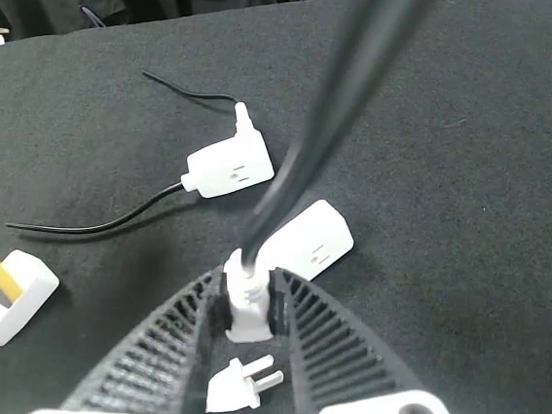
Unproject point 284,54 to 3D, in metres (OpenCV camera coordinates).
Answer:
(0.006, -0.114, 0.329)

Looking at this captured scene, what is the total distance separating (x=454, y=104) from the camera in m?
0.270

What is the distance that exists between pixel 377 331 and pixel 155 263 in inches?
5.11

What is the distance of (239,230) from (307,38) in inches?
6.55

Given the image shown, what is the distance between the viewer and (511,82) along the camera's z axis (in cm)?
27.0

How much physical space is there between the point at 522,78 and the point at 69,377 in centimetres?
30.9

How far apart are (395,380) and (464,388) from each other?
12.4 centimetres

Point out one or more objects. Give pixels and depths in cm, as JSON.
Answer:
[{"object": "white two-prong plug", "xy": [244, 313], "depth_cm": 12.4}, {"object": "outlet socket", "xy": [312, 240], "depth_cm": 22.1}]

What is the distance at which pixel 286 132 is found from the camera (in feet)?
0.944

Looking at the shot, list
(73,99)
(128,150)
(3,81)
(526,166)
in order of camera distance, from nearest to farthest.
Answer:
1. (526,166)
2. (128,150)
3. (73,99)
4. (3,81)

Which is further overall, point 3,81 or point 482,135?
point 3,81

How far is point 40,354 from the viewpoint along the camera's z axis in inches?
9.51

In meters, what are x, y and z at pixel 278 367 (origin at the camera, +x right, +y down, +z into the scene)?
(0.001, 0.076, 0.209)

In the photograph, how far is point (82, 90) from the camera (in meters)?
0.362

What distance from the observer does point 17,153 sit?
1.110 feet

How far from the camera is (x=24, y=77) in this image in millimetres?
392

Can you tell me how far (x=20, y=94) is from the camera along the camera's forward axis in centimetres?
37.9

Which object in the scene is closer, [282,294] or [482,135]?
[282,294]
